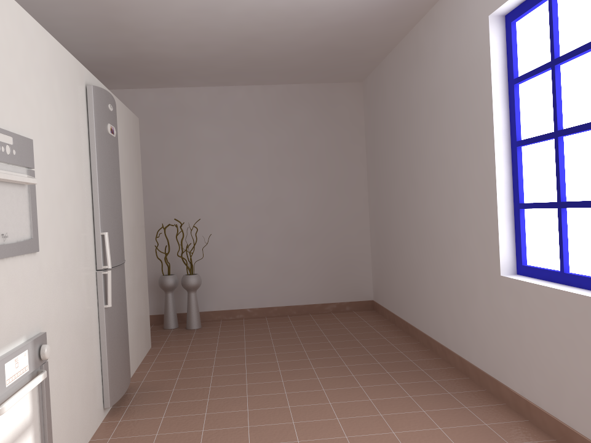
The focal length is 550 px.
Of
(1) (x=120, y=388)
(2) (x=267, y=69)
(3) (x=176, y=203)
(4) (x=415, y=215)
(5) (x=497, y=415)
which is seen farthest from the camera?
(3) (x=176, y=203)

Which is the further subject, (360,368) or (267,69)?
(267,69)

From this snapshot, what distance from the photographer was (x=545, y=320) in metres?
2.60

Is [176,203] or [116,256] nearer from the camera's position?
[116,256]

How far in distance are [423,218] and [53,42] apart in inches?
112

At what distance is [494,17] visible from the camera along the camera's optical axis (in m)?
3.00

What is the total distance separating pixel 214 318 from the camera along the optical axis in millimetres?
5833

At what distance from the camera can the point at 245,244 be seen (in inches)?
231

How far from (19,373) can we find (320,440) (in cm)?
143

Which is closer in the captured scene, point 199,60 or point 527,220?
point 527,220

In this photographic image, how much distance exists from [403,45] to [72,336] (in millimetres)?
3372

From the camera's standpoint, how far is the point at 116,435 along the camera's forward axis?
9.34 feet

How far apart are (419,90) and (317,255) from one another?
7.74ft

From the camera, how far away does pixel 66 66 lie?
2730mm

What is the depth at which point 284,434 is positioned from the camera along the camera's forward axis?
276 centimetres

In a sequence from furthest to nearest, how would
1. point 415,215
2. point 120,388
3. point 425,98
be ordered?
point 415,215 > point 425,98 > point 120,388

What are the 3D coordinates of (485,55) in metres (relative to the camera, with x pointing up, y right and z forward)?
(0.93, 1.06, 3.06)

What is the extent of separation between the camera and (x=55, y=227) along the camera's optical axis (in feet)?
8.02

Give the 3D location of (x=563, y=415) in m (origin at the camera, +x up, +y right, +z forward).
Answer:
(-0.88, 1.22, 2.50)

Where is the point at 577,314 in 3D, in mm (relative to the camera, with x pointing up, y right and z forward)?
(-398, 1208, 2354)

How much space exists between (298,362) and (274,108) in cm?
292

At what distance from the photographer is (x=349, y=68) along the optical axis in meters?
5.36

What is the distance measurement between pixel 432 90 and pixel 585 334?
7.03ft
